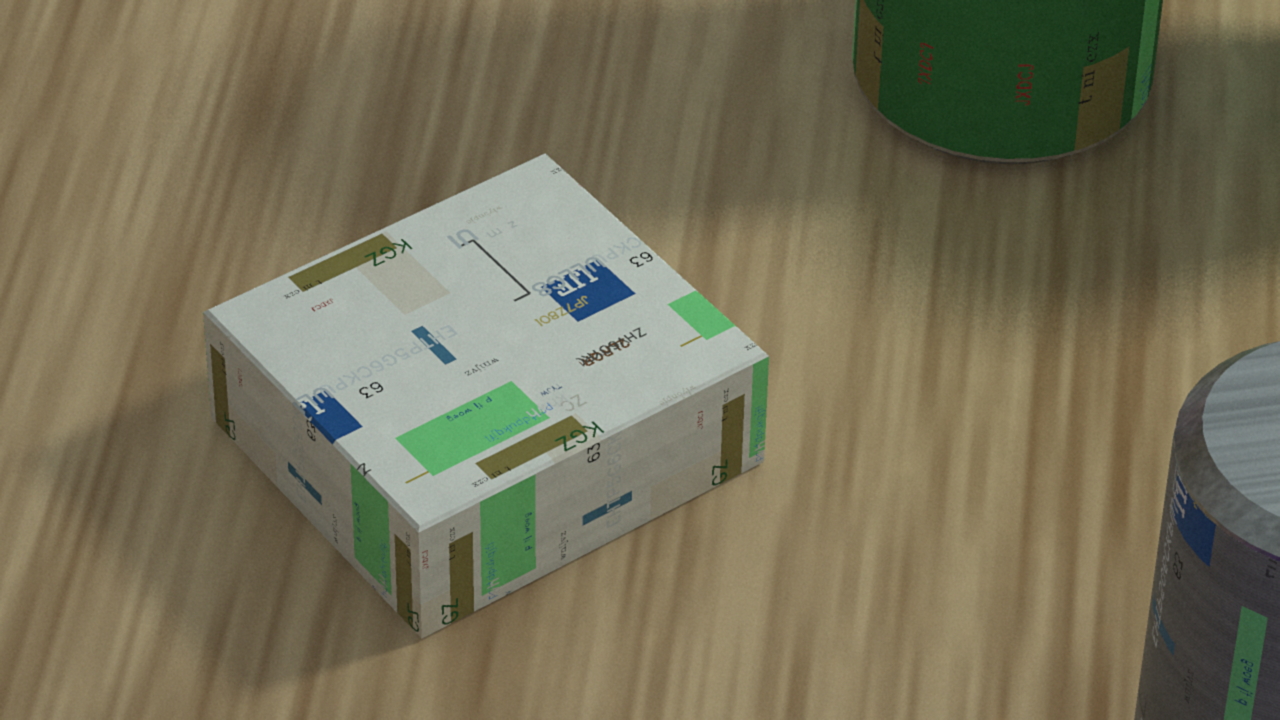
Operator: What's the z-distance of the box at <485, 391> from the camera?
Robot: ~82.5 cm.
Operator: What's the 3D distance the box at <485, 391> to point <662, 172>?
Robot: ~11.1 cm.
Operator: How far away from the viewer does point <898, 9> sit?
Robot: ~90.4 cm.
